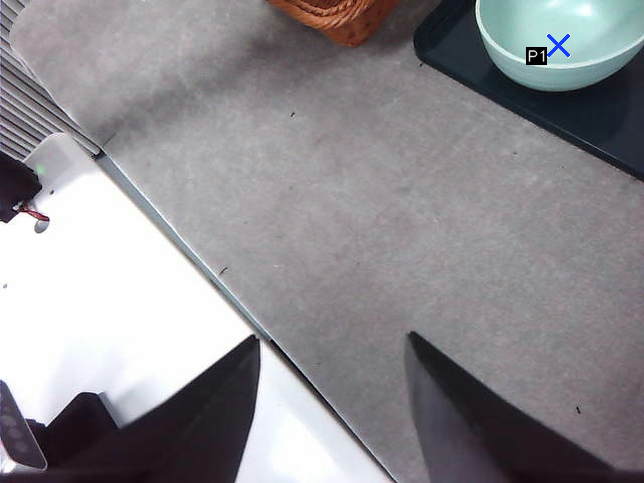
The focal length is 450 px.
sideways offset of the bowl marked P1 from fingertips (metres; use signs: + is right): 0.181
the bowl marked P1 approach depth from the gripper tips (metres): 0.287
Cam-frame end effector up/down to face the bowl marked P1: up
